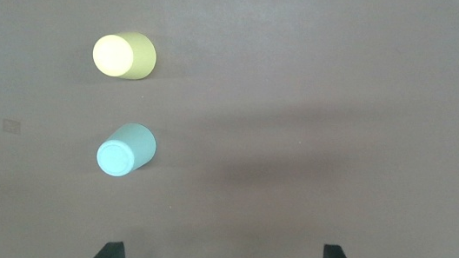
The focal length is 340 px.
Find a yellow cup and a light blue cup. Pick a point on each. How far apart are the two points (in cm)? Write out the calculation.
Yellow cup: at (123, 55), depth ≈ 46.5 cm
Light blue cup: at (129, 149), depth ≈ 49.2 cm
Gap in the image plane ≈ 13.3 cm
Depth gap = 49.2 − 46.5 = 2.7 cm
Distance = √(gap in the image plane² + depth gap²) = √(13.3² + 2.7²) = 13.6 cm
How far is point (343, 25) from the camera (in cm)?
53.1
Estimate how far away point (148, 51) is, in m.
0.52
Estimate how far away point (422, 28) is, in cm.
52.9
